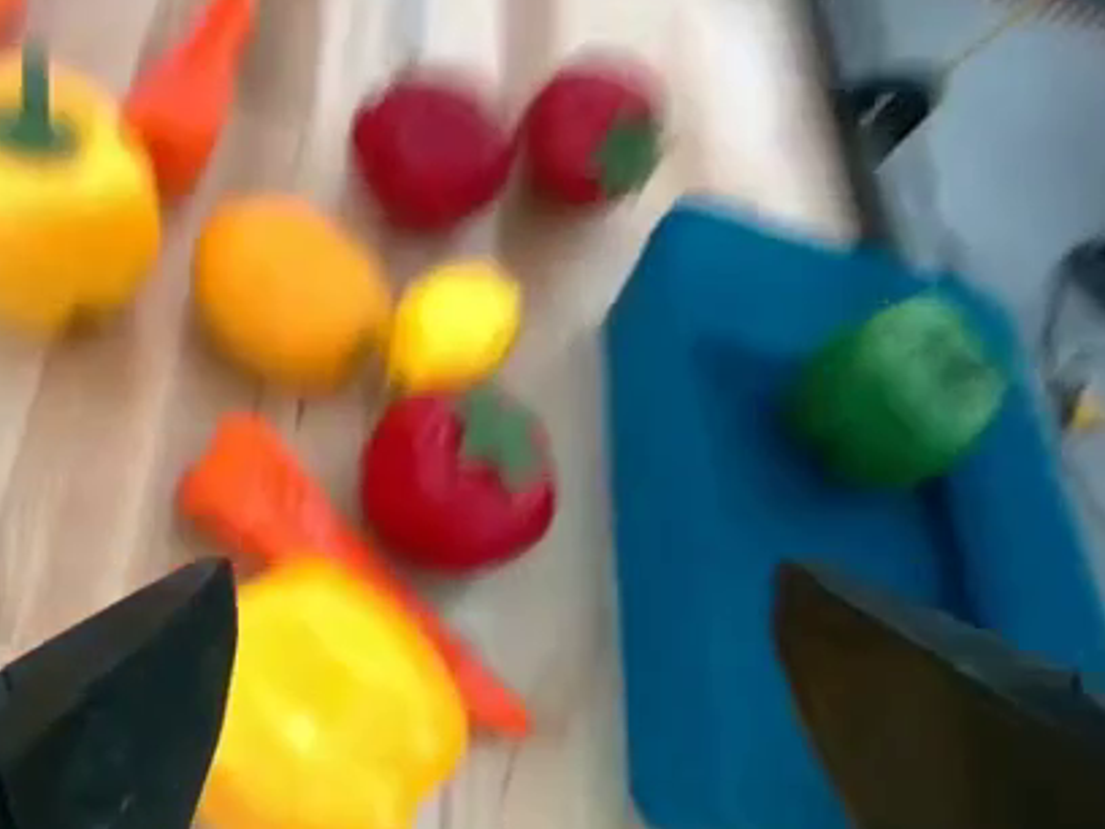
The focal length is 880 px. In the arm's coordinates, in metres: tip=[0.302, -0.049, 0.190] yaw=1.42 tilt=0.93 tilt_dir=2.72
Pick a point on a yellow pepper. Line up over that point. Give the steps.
Yellow pepper: at (342, 738)
Spot straight below the gripper: (287, 781)
Offset right in the picture ~ 0.013 m
Offset up in the picture ~ 0.011 m
Picture right, in the arm's axes = (cos(yaw), sin(yaw)) = (cos(1.42), sin(1.42)) = (0.150, 0.989)
Picture up, in the arm's axes = (-sin(yaw), cos(yaw)) = (-0.989, 0.150)
Move = offset right * picture right + offset up * picture up = 0.013 * (0.150, 0.989) + 0.011 * (-0.989, 0.150) = (-0.009, 0.015) m
Goal = tip + move = (0.302, -0.049) + (-0.009, 0.015) = (0.293, -0.034) m
Length of the move = sqrt((-0.009)**2 + 0.015**2) = 0.017 m
Already lined up (within 0.02 m)? 0.017 < 0.02, so yes
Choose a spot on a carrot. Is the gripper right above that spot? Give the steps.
Carrot: at (253, 497)
Spot straight below the gripper: (287, 781)
Offset right in the picture ~ -0.012 m
Offset up in the picture ~ 0.093 m
Picture right, in the arm's axes = (cos(yaw), sin(yaw)) = (cos(1.42), sin(1.42)) = (0.150, 0.989)
Picture up, in the arm's axes = (-sin(yaw), cos(yaw)) = (-0.989, 0.150)
Move = offset right * picture right + offset up * picture up = -0.012 * (0.150, 0.989) + 0.093 * (-0.989, 0.150) = (-0.094, 0.002) m
Goal = tip + move = (0.302, -0.049) + (-0.094, 0.002) = (0.208, -0.047) m
Length of the move = sqrt((-0.094)**2 + 0.002**2) = 0.094 m
Lined up (within 0.02 m)? 0.094 >= 0.02, so no
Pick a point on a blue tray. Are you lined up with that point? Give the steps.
Blue tray: at (740, 296)
Spot straight below the gripper: (287, 781)
Offset right in the picture ~ 0.202 m
Offset up in the picture ~ 0.233 m
Picture right, in the arm's axes = (cos(yaw), sin(yaw)) = (cos(1.42), sin(1.42)) = (0.150, 0.989)
Picture up, in the arm's axes = (-sin(yaw), cos(yaw)) = (-0.989, 0.150)
Move = offset right * picture right + offset up * picture up = 0.202 * (0.150, 0.989) + 0.233 * (-0.989, 0.150) = (-0.200, 0.235) m
Goal = tip + move = (0.302, -0.049) + (-0.200, 0.235) = (0.102, 0.186) m
Length of the move = sqrt((-0.200)**2 + 0.235**2) = 0.309 m
Lined up (within 0.02 m)? 0.309 >= 0.02, so no
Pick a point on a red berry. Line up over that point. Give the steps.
Red berry: at (431, 147)
Spot straight below the gripper: (287, 781)
Offset right in the picture ~ 0.040 m
Offset up in the picture ~ 0.246 m
Picture right, in the arm's axes = (cos(yaw), sin(yaw)) = (cos(1.42), sin(1.42)) = (0.150, 0.989)
Picture up, in the arm's axes = (-sin(yaw), cos(yaw)) = (-0.989, 0.150)
Move = offset right * picture right + offset up * picture up = 0.040 * (0.150, 0.989) + 0.246 * (-0.989, 0.150) = (-0.237, 0.076) m
Goal = tip + move = (0.302, -0.049) + (-0.237, 0.076) = (0.065, 0.027) m
Length of the move = sqrt((-0.237)**2 + 0.076**2) = 0.249 m
Already lined up (within 0.02 m)? 0.249 >= 0.02, so no
